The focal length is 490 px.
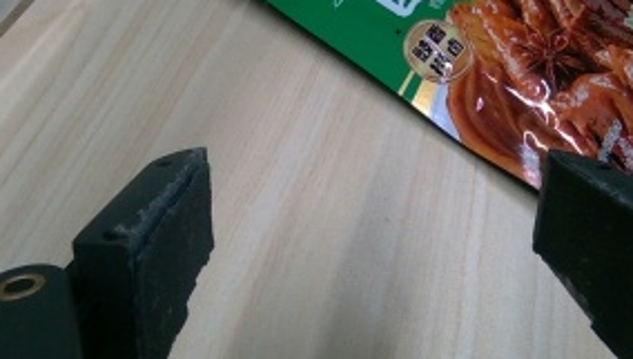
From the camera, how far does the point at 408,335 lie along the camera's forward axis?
0.14 meters

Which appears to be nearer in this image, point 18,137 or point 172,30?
point 18,137

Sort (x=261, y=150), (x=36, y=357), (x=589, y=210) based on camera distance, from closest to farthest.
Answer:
(x=36, y=357)
(x=589, y=210)
(x=261, y=150)

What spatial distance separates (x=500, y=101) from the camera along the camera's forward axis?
0.17 meters

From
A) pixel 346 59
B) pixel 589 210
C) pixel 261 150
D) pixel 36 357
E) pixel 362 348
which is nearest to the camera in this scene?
pixel 36 357

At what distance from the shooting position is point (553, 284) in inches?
6.06

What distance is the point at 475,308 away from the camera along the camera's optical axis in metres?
0.15

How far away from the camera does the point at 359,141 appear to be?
0.547 ft

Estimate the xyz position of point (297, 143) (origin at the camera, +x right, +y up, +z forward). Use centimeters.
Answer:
(-0.6, 1.2, 16.3)

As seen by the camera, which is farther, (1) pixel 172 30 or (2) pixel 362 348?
(1) pixel 172 30

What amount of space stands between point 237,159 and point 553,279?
0.356ft

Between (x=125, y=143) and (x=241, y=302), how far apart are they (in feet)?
0.20

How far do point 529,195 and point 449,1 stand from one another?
8.0 cm

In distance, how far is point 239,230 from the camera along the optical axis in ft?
0.48

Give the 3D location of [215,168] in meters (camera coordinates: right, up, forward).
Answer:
(-0.032, 0.004, 0.154)

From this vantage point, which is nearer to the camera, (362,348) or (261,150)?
(362,348)

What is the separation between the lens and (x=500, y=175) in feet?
0.56

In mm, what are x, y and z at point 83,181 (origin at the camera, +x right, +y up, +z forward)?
(-69, 0, 146)

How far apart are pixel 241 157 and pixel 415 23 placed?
3.23 inches

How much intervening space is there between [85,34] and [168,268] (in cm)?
12.6

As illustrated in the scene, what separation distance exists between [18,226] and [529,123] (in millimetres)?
163

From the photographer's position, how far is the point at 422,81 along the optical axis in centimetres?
17.1

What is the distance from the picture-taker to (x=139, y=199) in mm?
76
